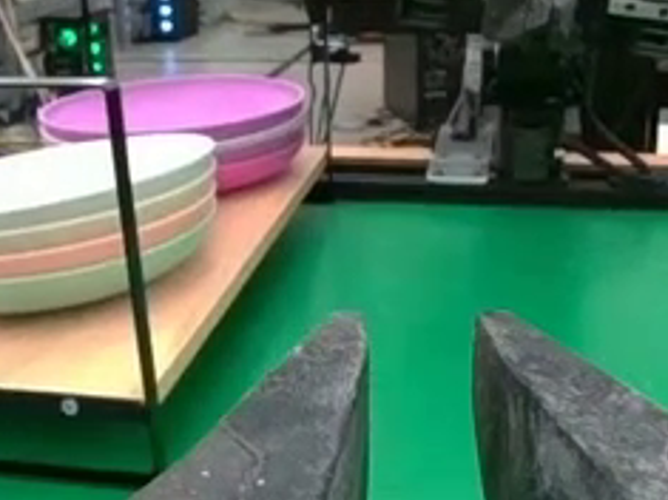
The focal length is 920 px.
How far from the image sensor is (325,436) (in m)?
0.075

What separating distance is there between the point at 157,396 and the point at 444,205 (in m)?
0.395

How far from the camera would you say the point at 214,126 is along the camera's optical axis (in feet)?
1.931

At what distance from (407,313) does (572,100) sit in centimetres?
27.3

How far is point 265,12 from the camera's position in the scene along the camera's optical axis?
14.646 feet

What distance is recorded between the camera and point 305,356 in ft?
0.312

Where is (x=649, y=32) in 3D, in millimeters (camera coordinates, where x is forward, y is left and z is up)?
(574, -199, 138)

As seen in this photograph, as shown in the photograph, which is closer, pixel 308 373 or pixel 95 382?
pixel 308 373

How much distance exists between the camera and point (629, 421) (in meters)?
0.077

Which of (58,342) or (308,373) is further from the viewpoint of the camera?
(58,342)

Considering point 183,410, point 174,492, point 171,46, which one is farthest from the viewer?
point 171,46

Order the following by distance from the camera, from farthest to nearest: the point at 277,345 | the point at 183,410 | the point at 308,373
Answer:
the point at 277,345
the point at 183,410
the point at 308,373

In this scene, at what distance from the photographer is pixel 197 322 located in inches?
17.71

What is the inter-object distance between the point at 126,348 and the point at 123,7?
411.1 cm

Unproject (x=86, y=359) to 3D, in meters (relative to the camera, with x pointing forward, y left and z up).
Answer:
(0.418, 0.111, -0.049)

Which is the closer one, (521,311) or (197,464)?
(197,464)

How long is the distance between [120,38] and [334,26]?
134.02 inches

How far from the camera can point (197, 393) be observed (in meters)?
0.477

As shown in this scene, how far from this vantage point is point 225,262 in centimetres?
52.1

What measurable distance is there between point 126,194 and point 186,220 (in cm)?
11.9

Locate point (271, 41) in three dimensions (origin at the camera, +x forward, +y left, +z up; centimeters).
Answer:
(417.2, 28.6, 95.5)

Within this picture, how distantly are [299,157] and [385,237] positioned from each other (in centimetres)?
9.9

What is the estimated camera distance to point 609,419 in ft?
0.254
